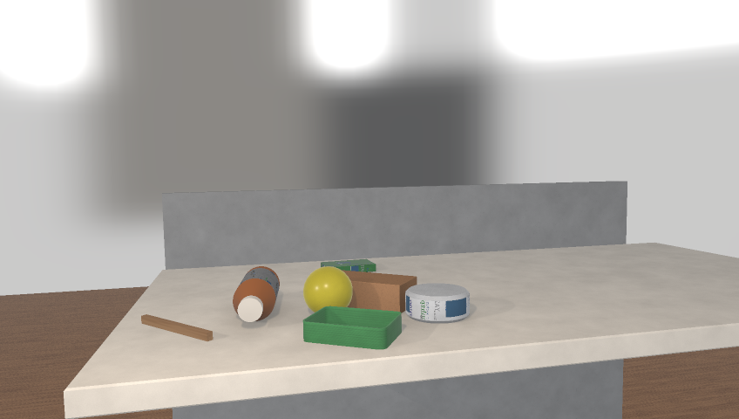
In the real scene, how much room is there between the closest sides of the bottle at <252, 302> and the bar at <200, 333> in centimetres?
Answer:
4
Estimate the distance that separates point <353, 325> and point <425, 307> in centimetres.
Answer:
9
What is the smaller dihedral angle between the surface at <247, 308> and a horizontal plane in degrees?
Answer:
90
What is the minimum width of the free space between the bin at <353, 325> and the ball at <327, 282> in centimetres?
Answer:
1
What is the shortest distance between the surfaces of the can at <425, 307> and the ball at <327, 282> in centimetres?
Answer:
7
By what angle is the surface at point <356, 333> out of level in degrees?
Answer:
90
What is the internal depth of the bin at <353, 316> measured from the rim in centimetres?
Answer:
2
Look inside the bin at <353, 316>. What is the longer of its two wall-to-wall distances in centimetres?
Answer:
10
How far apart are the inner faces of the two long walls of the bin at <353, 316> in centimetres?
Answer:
7
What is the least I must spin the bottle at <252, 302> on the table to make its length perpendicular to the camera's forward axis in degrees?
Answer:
84
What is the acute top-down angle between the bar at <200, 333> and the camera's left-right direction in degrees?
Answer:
35
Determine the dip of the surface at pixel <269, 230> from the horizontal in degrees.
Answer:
90
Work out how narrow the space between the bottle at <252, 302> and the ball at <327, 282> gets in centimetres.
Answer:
4
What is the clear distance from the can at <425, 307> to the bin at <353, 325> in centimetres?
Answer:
4
